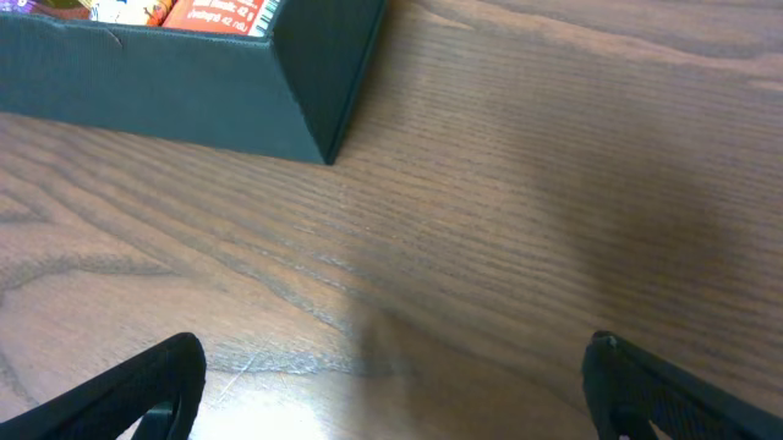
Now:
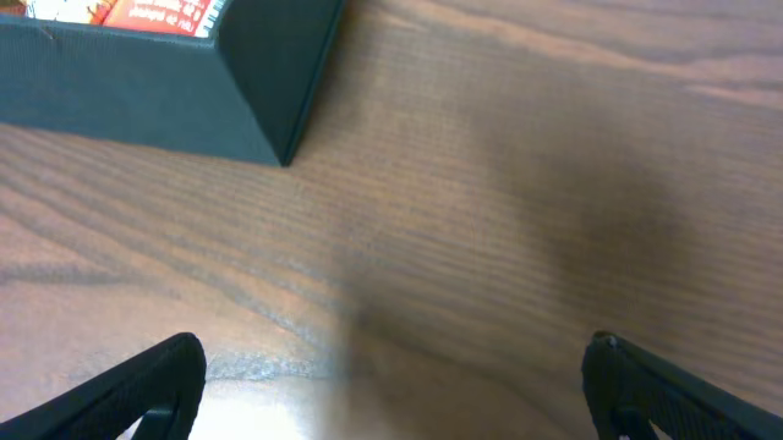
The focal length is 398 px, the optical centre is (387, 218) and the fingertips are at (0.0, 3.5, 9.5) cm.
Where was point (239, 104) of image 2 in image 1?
[289, 103]
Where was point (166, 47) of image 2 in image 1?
[222, 46]
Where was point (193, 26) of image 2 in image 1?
[247, 26]
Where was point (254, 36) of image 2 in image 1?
[305, 35]
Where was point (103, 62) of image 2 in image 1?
[162, 63]
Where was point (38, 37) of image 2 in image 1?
[106, 39]
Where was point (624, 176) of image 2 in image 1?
[677, 177]
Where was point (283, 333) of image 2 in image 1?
[326, 328]
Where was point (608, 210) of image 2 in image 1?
[660, 212]
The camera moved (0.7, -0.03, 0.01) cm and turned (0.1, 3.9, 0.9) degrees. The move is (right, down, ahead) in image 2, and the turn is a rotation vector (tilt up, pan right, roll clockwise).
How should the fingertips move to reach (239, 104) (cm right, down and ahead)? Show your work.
Same point in image 1: (289, 103)
Lens distortion: small
With the camera's turn undone = (289, 103) rotated by (-0.1, -3.9, -0.9) degrees = (258, 103)
Shift in x = 258 - 239 = 19 px
Pixels from centre = 258 - 387 = -129 px
Depth = (focal length * move right - pixels from centre * move ahead) / shift = (398 * 0.7 - (-129) * 0.01) / 19 = (278.6 - (-1.29)) / 19 = 279.89 / 19 = 14.7 cm
Right of the camera = (x - centre x) * depth / focal length = (239 - 387) * 14.7 / 398 = -5.5 cm
Down from the camera = (y - centre y) * depth / focal length = (104 - 218) * 14.7 / 398 = -4.2 cm
From the fingertips = (right, down, depth) - fingertips = (-5.5, -4.2, 14.7) - (0.0, 3.5, 9.5) = (-5.5, -7.7, 5.2) cm
Between the fingers? no
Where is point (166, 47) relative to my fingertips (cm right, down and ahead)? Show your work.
Same point in image 1: (222, 46)
Lens distortion: small
With the camera's turn undone = (222, 46) rotated by (-0.1, -3.9, -0.9) degrees = (187, 44)
Shift in x = 187 - 166 = 21 px
Pixels from centre = 187 - 387 = -200 px
Depth = (focal length * move right - pixels from centre * move ahead) / shift = (398 * 0.7 - (-200) * 0.01) / 21 = (278.6 - (-2)) / 21 = 280.6 / 21 = 13.4 cm
Right of the camera = (x - centre x) * depth / focal length = (166 - 387) * 13.4 / 398 = -7.4 cm
Down from the camera = (y - centre y) * depth / focal length = (47 - 218) * 13.4 / 398 = -5.8 cm
From the fingertips = (right, down, depth) - fingertips = (-7.4, -5.8, 13.4) - (0.0, 3.5, 9.5) = (-7.4, -9.3, 3.9) cm
Between the fingers? no
